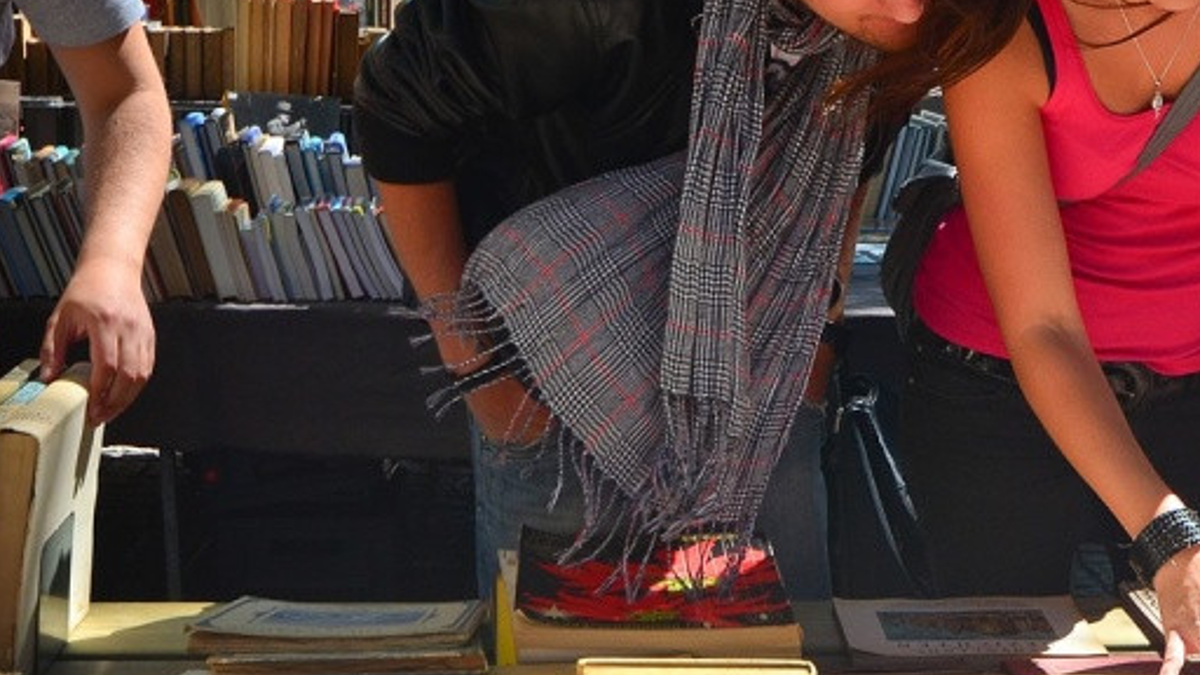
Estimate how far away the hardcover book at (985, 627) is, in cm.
191.0
